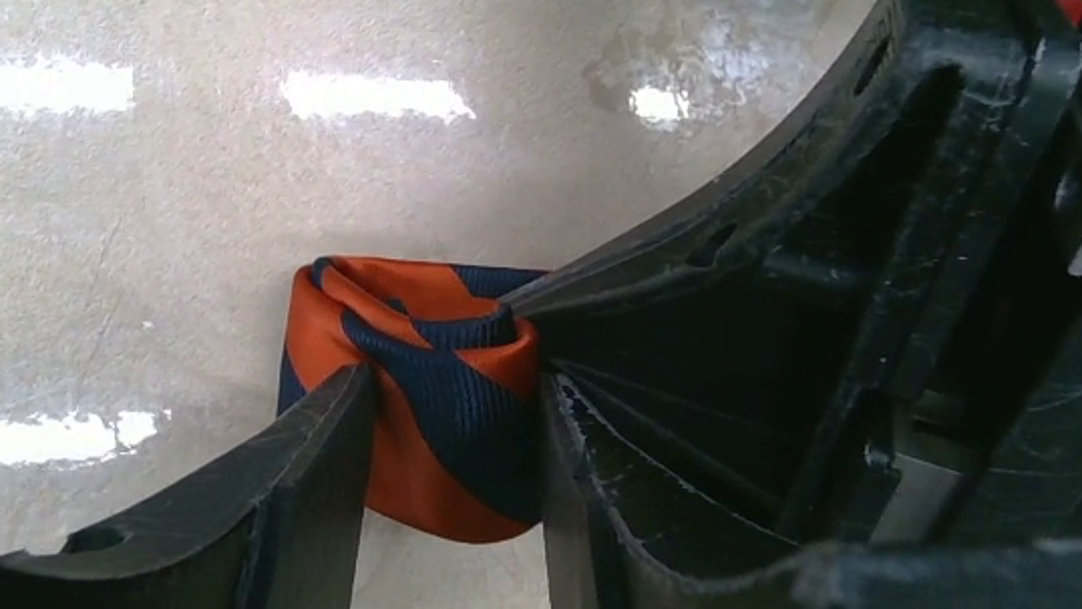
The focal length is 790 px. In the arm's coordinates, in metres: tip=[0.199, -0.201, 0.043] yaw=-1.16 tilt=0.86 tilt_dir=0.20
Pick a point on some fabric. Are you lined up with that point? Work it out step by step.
Fabric: pixel (455, 439)
Going straight down, the gripper lands at: (454, 395)
Offset right in the image ≈ -0.001 m
Offset up in the image ≈ -0.007 m
Image right, in the arm's axes = (cos(yaw), sin(yaw)) = (cos(-1.16), sin(-1.16)) = (0.399, -0.917)
Image up, in the arm's axes = (-sin(yaw), cos(yaw)) = (0.917, 0.399)
Move = offset right · image right + offset up · image up = -0.001 · (0.399, -0.917) + (-0.007) · (0.917, 0.399) = (-0.007, -0.002) m
Goal = tip + move = (0.199, -0.201) + (-0.007, -0.002) = (0.192, -0.203) m
Length of the move = √((-0.007)² + (-0.002)²) = 0.007 m
Lined up (within 0.02 m)? 0.007 < 0.02, so yes
